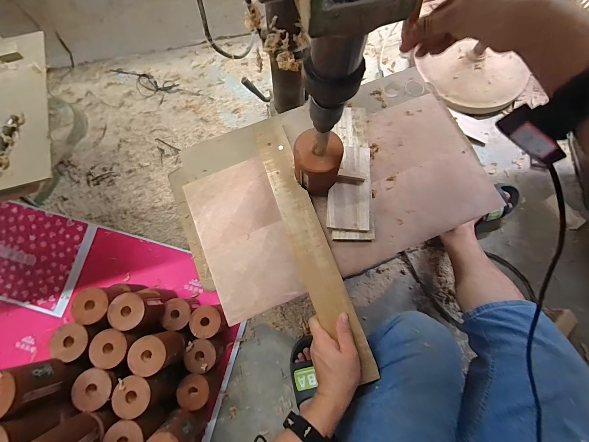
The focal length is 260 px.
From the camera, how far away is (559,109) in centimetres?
25.6

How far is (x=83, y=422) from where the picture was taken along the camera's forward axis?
0.53 m

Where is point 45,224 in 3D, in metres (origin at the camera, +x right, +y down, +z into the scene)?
(-0.748, 0.012, 0.797)

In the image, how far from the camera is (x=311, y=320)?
1.456ft

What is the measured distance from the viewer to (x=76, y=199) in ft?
2.77

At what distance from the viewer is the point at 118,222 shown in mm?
816

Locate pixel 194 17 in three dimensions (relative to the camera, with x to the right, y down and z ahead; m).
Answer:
(-0.360, -0.731, 0.954)

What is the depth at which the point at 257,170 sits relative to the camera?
1.700 ft

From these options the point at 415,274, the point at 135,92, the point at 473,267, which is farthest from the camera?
the point at 135,92

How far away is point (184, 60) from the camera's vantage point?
1018 mm

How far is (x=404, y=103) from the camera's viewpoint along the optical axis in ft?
1.83

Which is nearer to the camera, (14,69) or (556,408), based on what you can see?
(556,408)

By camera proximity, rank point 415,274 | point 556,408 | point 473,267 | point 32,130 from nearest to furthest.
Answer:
point 556,408 → point 32,130 → point 473,267 → point 415,274

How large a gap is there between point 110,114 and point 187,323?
788mm

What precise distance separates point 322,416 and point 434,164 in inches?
18.47

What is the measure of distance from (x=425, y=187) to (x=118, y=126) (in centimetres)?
99.3

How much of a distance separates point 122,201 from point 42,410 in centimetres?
54.2

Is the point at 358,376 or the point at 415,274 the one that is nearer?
the point at 358,376

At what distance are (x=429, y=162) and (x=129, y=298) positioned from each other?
69.8cm

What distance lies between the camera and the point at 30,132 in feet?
1.74

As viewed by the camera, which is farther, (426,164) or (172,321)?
(172,321)

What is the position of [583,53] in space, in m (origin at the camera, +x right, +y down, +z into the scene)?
(0.250, -0.145, 0.228)

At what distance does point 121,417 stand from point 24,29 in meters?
1.14
